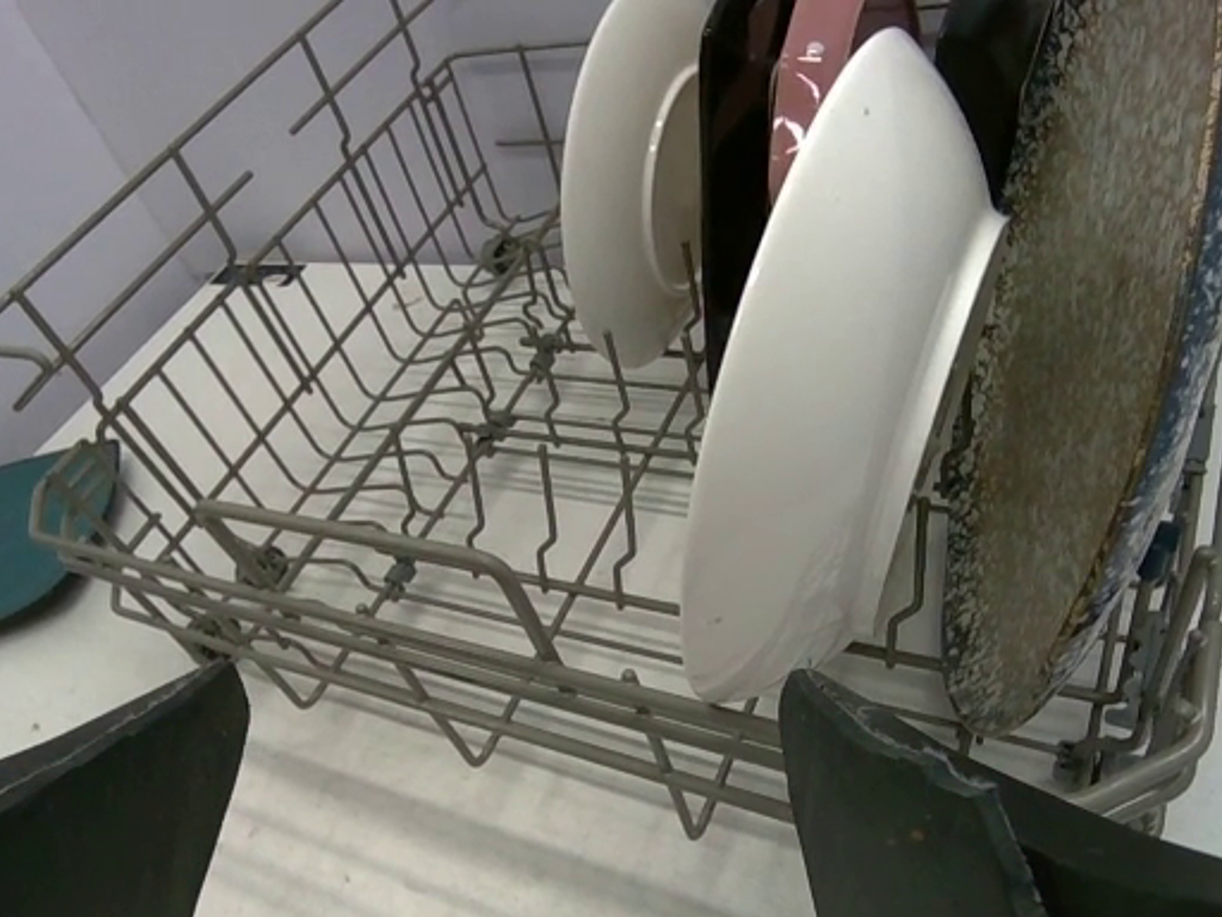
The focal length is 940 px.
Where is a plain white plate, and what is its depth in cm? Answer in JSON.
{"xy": [865, 285], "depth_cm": 18.7}
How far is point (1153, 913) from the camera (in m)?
0.061
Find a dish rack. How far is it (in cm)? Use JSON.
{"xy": [397, 495], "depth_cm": 63.0}
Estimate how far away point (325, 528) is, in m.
0.301
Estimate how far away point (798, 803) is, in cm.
14.2
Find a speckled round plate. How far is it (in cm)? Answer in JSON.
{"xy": [1146, 94], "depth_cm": 27.5}
